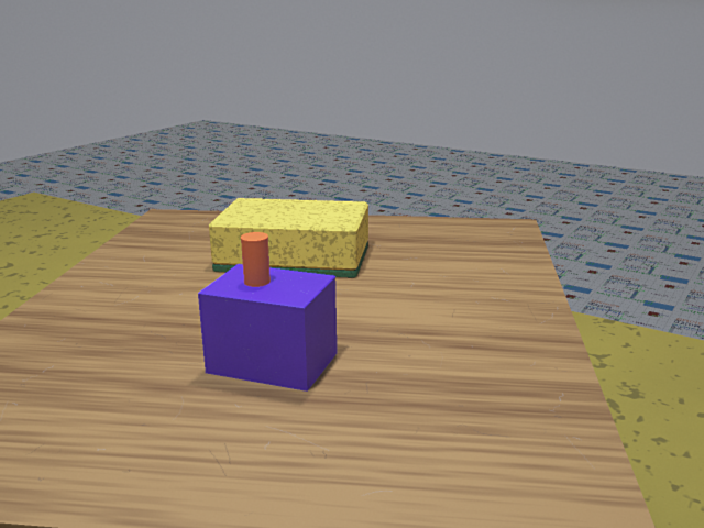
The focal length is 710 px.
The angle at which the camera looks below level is 21°.
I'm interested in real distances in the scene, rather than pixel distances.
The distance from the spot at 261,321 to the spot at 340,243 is 15.5 cm.
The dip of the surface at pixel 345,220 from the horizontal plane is 0°.
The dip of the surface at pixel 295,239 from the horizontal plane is 90°.
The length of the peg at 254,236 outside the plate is 2.6 cm.
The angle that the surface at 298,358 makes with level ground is 90°.
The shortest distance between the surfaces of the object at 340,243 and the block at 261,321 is 10.3 cm.
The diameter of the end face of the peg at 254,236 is 1.4 cm.
